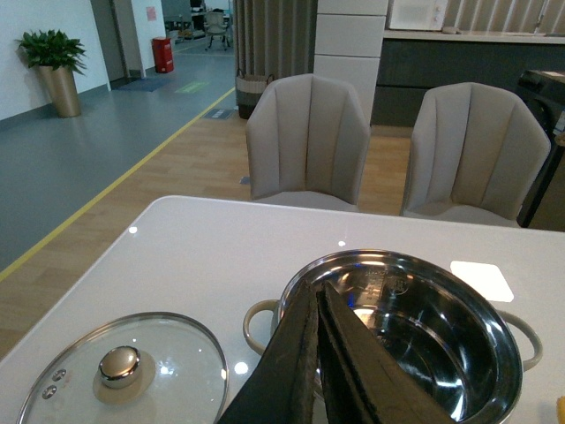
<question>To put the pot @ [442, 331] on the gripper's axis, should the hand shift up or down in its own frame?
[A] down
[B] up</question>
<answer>A</answer>
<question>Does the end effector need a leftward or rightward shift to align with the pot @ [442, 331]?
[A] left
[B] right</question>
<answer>B</answer>
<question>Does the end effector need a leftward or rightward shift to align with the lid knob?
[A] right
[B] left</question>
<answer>B</answer>
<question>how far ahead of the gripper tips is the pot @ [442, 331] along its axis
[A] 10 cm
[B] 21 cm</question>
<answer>B</answer>
